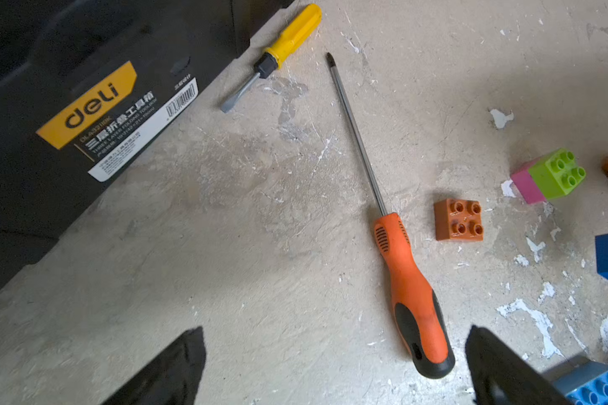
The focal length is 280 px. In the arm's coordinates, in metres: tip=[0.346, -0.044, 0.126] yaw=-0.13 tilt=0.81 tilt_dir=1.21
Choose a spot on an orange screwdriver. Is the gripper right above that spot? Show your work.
Orange screwdriver: at (416, 308)
Where the gripper would land: (302, 312)
Offset right in the image ≈ 0.074 m
Offset up in the image ≈ 0.003 m
Image right, in the arm's axes = (cos(yaw), sin(yaw)) = (cos(-0.13), sin(-0.13)) = (0.992, -0.130)
Image up, in the arm's axes = (-sin(yaw), cos(yaw)) = (0.130, 0.992)
Move = offset right * image right + offset up * image up = 0.074 * (0.992, -0.130) + 0.003 * (0.130, 0.992) = (0.074, -0.007) m
Goal = tip + move = (0.346, -0.044) + (0.074, -0.007) = (0.420, -0.051) m
Length of the move = sqrt(0.074^2 + (-0.007)^2) = 0.074 m
Lined up (within 0.02 m)? 0.074 >= 0.02, so no
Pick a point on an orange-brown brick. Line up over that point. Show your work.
Orange-brown brick: at (458, 214)
Where the gripper would land: (302, 312)
Offset right in the image ≈ 0.125 m
Offset up in the image ≈ 0.069 m
Image right, in the arm's axes = (cos(yaw), sin(yaw)) = (cos(-0.13), sin(-0.13)) = (0.992, -0.130)
Image up, in the arm's axes = (-sin(yaw), cos(yaw)) = (0.130, 0.992)
Move = offset right * image right + offset up * image up = 0.125 * (0.992, -0.130) + 0.069 * (0.130, 0.992) = (0.133, 0.052) m
Goal = tip + move = (0.346, -0.044) + (0.133, 0.052) = (0.479, 0.008) m
Length of the move = sqrt(0.133^2 + 0.052^2) = 0.143 m
Already lined up (within 0.02 m)? 0.143 >= 0.02, so no
